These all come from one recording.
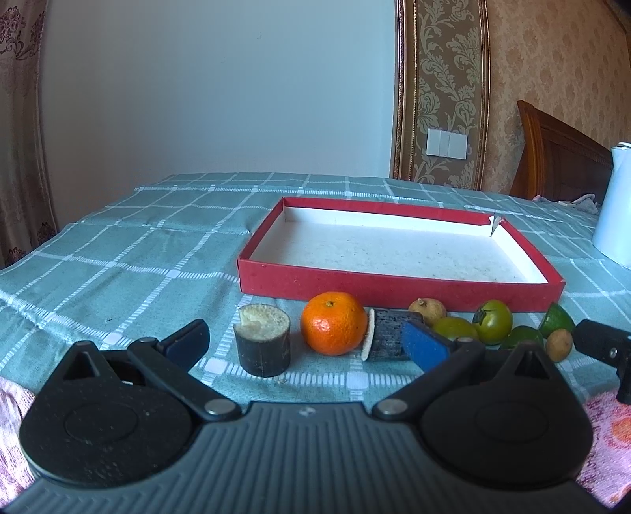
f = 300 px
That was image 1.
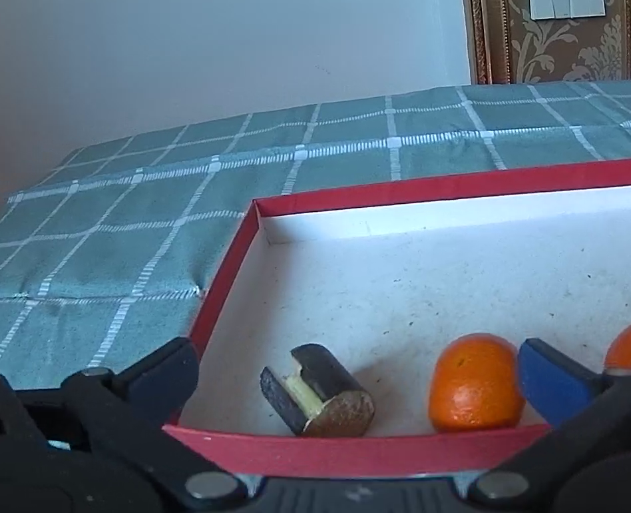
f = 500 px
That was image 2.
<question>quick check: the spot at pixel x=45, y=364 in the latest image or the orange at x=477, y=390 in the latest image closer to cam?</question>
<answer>orange at x=477, y=390 in the latest image</answer>
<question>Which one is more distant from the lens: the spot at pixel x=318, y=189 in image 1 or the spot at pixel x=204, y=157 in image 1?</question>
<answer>spot at pixel x=204, y=157 in image 1</answer>
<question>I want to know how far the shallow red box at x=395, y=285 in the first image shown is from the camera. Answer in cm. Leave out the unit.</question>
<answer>22.0</answer>
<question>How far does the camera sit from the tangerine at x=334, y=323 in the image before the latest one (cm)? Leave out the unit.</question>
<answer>17.5</answer>
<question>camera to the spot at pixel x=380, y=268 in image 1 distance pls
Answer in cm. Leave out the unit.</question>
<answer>29.2</answer>
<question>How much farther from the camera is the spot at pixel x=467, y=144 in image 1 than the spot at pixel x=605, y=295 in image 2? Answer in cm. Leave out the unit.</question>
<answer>65.7</answer>
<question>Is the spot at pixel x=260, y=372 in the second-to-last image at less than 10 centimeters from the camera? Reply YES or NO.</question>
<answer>NO</answer>
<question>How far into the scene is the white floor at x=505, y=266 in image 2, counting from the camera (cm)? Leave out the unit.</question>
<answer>27.1</answer>
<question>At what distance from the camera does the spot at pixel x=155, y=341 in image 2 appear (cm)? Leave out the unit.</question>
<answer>27.9</answer>
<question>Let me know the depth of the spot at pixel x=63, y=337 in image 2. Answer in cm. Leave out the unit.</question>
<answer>29.4</answer>
